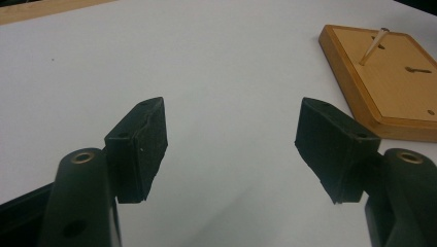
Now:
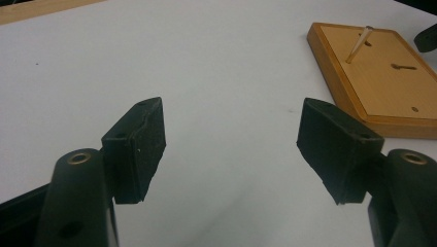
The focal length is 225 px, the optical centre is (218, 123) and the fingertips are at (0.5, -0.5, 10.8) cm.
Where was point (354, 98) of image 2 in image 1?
[368, 100]
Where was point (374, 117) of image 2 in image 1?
[389, 119]
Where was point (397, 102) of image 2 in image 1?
[412, 105]
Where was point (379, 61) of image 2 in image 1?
[393, 63]
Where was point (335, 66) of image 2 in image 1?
[348, 68]
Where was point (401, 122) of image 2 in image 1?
[417, 125]
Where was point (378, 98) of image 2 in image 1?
[393, 100]
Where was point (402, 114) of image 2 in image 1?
[418, 117]
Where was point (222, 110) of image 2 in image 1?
[229, 110]
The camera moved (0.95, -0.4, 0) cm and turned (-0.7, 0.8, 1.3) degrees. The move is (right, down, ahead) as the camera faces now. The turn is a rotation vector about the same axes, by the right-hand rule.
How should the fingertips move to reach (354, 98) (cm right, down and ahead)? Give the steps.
Match in image 1: (368, 100)
Lens distortion: small
Without the rotation = (368, 100) rotated by (0.7, -0.8, -1.3) degrees = (363, 94)
Shift in x = 363 - 354 = 9 px, too small to triangulate
Depth by eye: about 22.2 cm
Right of the camera = (x - centre x) * depth / focal length = (354 - 218) * 22.2 / 225 = 13.4 cm
Down from the camera = (y - centre y) * depth / focal length = (98 - 123) * 22.2 / 225 = -2.5 cm
From the fingertips = (right, down, depth) - fingertips = (13.4, -2.5, 22.2) - (0.5, -0.5, 10.8) = (12.9, -2.0, 11.4) cm
Between the fingers? no
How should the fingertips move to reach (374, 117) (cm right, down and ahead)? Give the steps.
Match in image 1: (389, 119)
Lens distortion: small
Without the rotation = (389, 119) rotated by (0.7, -0.8, -1.3) degrees = (384, 113)
Shift in x = 384 - 374 = 10 px
Pixels from centre = 384 - 218 = 166 px
Depth = (focal length * move right - pixels from centre * move ahead) / shift = (225 * 0.95 - 166 * 0) / 10 = (213.75 - 0) / 10 = 213.75 / 10 = 21.4 cm
Right of the camera: about 15.0 cm
Down from the camera: about -0.6 cm
From the fingertips = (right, down, depth) - fingertips = (15.0, -0.6, 21.4) - (0.5, -0.5, 10.8) = (14.5, -0.1, 10.6) cm
Between the fingers? no
